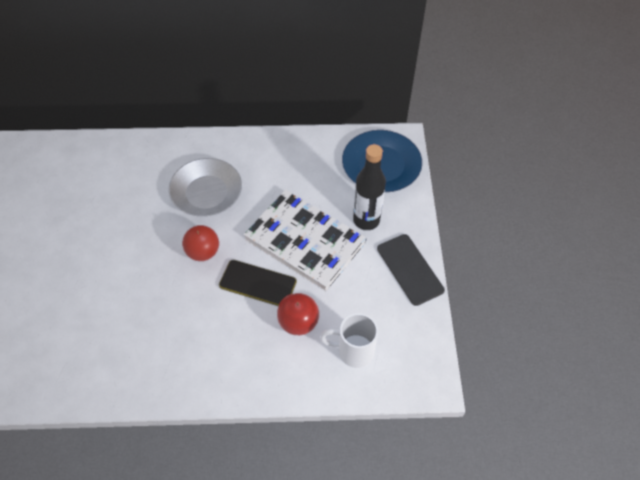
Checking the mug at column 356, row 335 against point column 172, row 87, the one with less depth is the mug at column 356, row 335.
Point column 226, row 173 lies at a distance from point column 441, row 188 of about 4 feet.
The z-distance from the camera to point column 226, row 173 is 5 feet.
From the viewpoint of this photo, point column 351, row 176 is 5 feet away.
